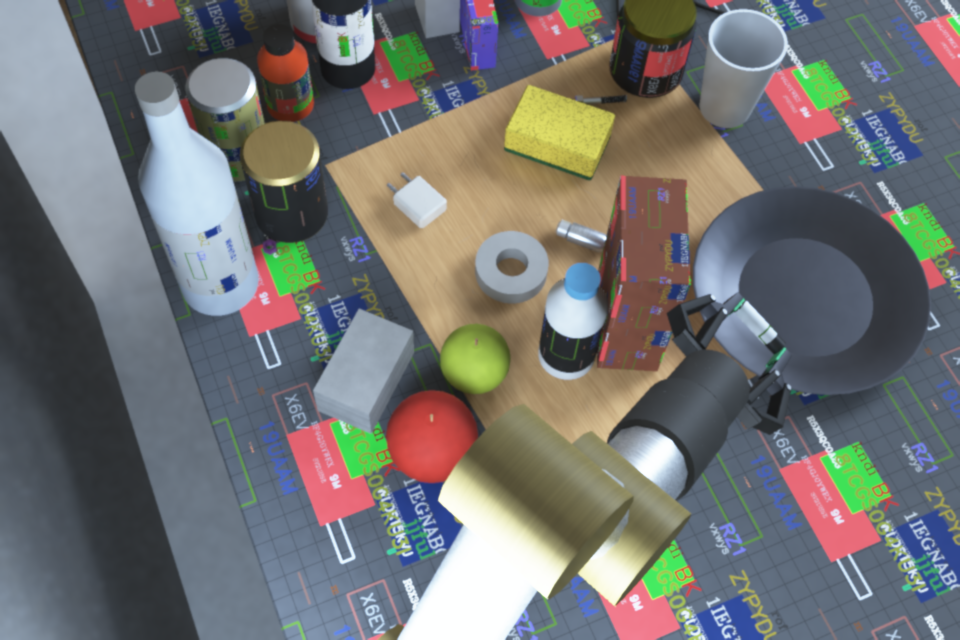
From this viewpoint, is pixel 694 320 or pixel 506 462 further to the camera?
pixel 694 320

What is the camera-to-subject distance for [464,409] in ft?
3.448

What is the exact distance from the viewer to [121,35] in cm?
131.2

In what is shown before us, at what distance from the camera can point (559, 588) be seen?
27.74 inches

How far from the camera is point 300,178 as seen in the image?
1105 millimetres

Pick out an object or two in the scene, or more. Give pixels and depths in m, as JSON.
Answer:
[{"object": "cup", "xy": [742, 48], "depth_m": 1.250}, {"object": "jar", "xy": [652, 45], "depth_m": 1.219}]

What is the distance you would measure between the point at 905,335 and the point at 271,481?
2.021ft

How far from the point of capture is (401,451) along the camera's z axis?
103.4 cm

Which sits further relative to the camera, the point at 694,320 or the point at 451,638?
the point at 694,320

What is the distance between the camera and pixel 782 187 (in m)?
1.215

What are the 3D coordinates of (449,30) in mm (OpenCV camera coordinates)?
(-34, -321, 1322)

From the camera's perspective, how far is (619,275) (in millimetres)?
1003

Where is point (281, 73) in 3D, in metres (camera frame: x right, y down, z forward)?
(-0.199, -0.247, 1.197)

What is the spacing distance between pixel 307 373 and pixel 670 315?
1.198 feet

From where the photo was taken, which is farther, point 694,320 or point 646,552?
point 694,320

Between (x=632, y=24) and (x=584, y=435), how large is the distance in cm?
57.4

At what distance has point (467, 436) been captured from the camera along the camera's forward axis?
1039mm

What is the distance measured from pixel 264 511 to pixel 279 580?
0.213 ft
